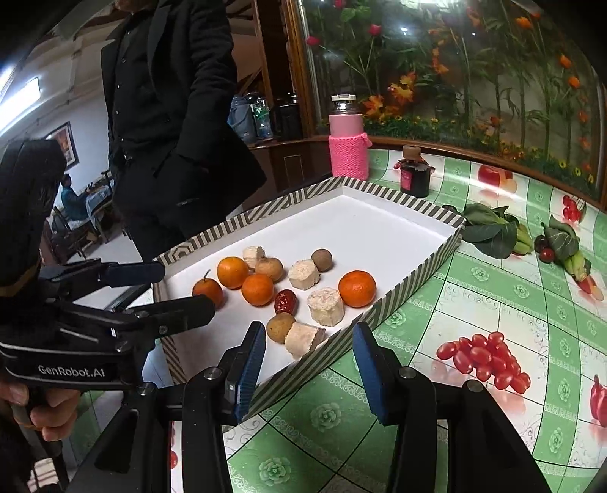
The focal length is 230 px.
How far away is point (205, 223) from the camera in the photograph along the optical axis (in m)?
0.597

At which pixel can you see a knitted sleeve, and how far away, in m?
(348,144), 0.398 m

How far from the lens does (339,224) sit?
12.64 inches

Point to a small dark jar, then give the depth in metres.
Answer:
[414,176], 0.359 metres

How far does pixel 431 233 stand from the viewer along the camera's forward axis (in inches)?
10.77

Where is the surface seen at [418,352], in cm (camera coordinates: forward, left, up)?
(16.0, -8.8, -6.5)

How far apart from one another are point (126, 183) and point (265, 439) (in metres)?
0.672

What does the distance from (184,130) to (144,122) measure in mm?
141

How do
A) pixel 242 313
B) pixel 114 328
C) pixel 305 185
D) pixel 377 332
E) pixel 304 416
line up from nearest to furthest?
pixel 114 328 < pixel 304 416 < pixel 377 332 < pixel 242 313 < pixel 305 185

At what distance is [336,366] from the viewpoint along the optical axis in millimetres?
165

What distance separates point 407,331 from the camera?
0.581 feet

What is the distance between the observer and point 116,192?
1.569 ft

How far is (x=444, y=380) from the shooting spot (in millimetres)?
136

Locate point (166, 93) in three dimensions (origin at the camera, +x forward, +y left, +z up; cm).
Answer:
(38.3, 35.0, 44.4)

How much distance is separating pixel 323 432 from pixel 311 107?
1485mm

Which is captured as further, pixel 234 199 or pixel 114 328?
pixel 234 199

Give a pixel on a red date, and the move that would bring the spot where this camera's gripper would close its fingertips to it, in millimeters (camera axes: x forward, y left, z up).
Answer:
(285,302), offset (71, 19, 8)

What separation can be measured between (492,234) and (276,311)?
28.3 cm

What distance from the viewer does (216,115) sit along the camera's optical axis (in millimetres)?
427

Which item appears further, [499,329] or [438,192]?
[438,192]
